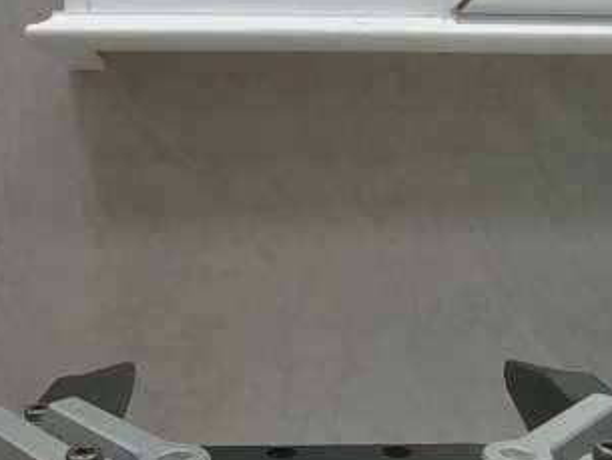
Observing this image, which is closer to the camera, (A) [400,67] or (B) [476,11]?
(B) [476,11]

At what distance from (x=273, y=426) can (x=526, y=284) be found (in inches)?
9.63

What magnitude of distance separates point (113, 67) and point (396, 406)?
0.37 metres

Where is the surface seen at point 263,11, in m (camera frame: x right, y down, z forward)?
(-0.030, -0.153, 0.542)

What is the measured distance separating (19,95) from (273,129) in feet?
0.70

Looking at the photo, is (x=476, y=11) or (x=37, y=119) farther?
(x=37, y=119)

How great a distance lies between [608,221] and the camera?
26.61 inches

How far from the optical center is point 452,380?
67.3 cm

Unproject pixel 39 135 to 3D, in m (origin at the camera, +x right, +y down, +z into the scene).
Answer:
(-0.221, -0.078, 0.638)

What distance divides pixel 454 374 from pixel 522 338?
6.6 cm

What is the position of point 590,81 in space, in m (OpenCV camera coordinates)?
(0.241, -0.126, 0.668)

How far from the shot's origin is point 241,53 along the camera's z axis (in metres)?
0.64

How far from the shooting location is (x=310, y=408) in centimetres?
66.5

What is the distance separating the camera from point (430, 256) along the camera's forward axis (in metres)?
0.67

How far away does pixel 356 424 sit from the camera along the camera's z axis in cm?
66.9

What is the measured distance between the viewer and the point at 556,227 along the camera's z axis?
673 millimetres

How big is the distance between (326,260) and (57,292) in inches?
8.83

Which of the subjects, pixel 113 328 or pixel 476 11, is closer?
pixel 476 11

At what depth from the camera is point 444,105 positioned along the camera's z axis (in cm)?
66.0

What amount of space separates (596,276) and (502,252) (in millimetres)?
85

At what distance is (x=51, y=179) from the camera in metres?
0.64
